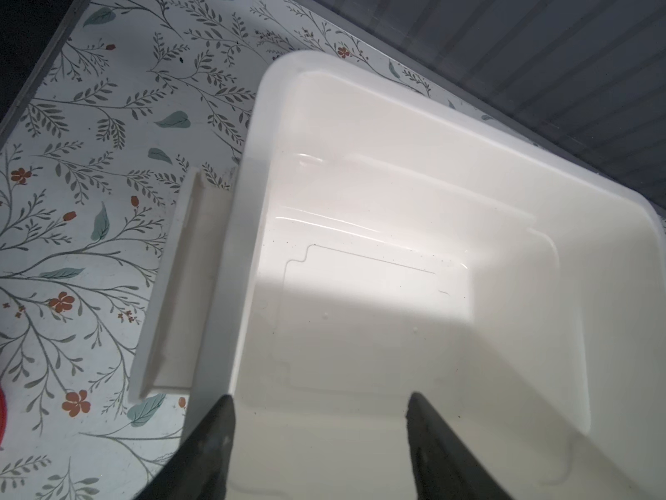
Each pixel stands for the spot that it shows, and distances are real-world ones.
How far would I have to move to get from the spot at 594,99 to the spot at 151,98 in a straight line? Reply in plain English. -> I get 61.5 centimetres.
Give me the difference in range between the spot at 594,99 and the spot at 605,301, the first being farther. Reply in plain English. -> Just about 19.4 centimetres.
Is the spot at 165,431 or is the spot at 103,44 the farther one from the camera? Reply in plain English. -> The spot at 103,44, I'd say.
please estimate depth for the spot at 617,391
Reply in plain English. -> Looks like 24.5 centimetres.
